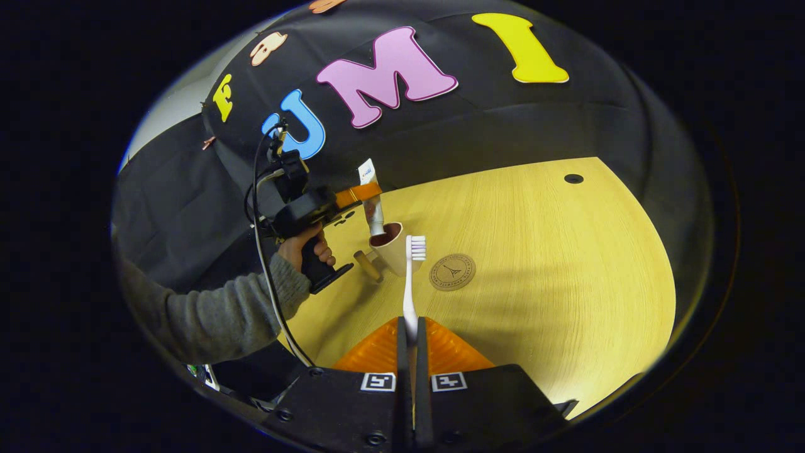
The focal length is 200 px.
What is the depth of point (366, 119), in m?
0.530
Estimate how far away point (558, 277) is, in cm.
22.4
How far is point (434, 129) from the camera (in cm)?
52.0
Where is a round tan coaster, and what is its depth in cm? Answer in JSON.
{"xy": [451, 271], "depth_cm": 34.5}
